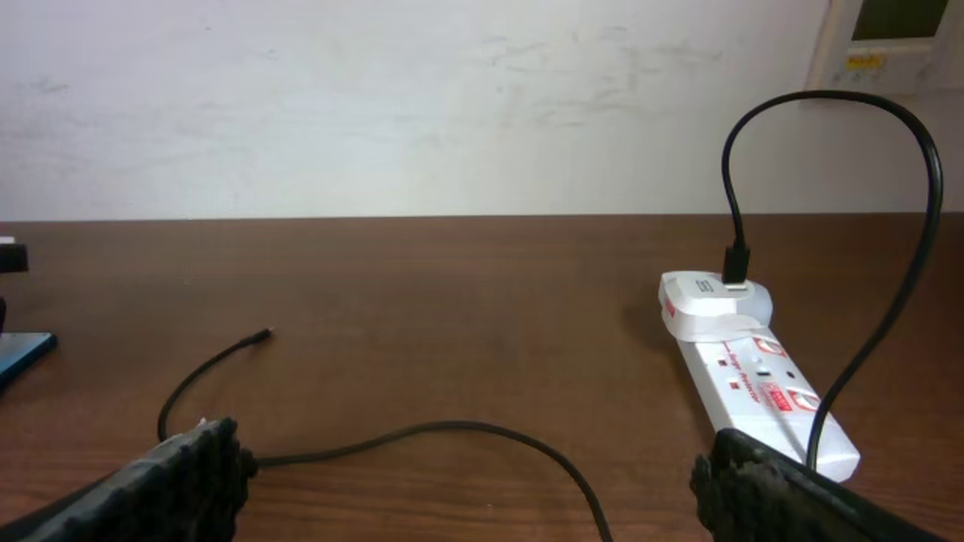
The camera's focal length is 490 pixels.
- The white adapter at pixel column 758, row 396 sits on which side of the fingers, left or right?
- right
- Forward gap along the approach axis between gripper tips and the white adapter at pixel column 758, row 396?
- 17.1 cm
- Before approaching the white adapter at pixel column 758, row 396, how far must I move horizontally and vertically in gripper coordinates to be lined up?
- right: 17.3 cm; down: 12.6 cm
